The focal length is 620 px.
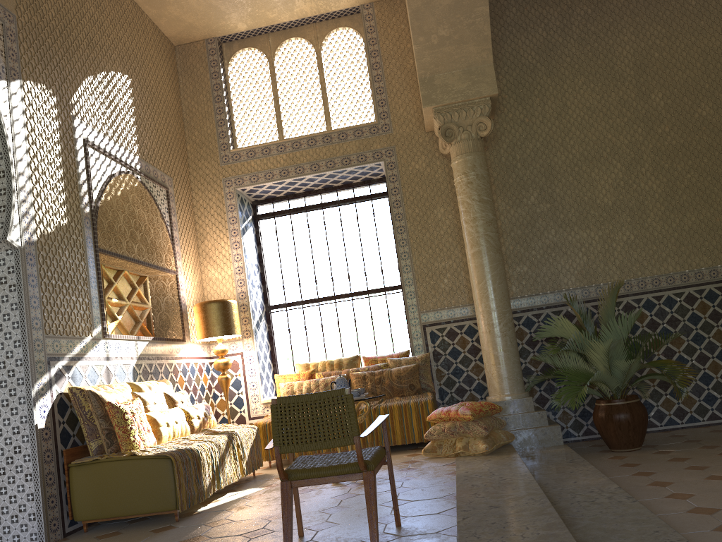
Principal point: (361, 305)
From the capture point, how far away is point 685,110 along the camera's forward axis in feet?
34.7

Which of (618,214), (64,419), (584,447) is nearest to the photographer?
(64,419)

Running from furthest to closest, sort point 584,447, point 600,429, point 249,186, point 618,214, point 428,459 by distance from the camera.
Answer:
1. point 249,186
2. point 618,214
3. point 584,447
4. point 600,429
5. point 428,459

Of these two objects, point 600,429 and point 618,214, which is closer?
point 600,429

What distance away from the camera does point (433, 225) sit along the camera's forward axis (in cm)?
1105

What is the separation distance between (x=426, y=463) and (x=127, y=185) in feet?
19.3

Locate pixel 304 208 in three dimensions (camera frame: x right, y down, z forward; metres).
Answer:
(-1.11, -1.93, 12.41)

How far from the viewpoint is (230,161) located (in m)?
11.7

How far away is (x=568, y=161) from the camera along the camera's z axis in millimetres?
10791

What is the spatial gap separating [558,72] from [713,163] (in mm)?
3017

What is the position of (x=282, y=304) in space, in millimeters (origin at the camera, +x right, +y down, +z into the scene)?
(-1552, -27, 12325)

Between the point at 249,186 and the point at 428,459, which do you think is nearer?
the point at 428,459

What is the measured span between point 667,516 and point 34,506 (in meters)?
6.15

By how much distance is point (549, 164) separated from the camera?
10.8 metres

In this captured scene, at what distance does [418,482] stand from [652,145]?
7.35 metres

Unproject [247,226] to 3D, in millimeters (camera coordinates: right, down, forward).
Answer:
(-2189, -1531, 12003)

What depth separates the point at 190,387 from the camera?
1039 centimetres

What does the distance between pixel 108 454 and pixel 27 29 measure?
200 inches

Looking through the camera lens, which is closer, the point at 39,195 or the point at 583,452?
the point at 39,195

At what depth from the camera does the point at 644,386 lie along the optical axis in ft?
31.8

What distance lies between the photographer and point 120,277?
9.18 m

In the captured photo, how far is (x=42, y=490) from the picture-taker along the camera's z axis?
6.39m

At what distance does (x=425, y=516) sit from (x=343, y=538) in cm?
79
